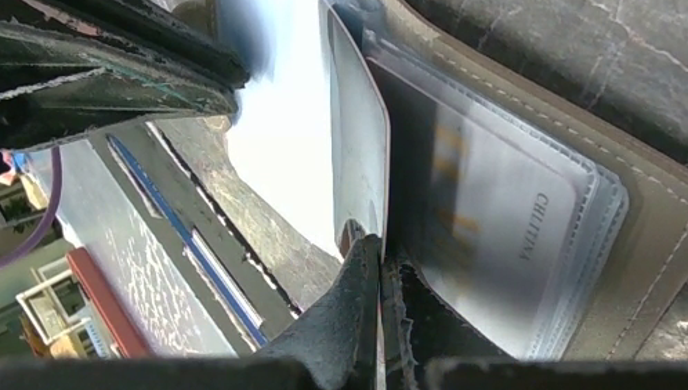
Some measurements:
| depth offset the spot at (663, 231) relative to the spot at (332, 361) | 20 millimetres |
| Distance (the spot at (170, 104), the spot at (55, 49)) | 34 millimetres |
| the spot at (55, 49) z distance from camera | 164 millimetres |
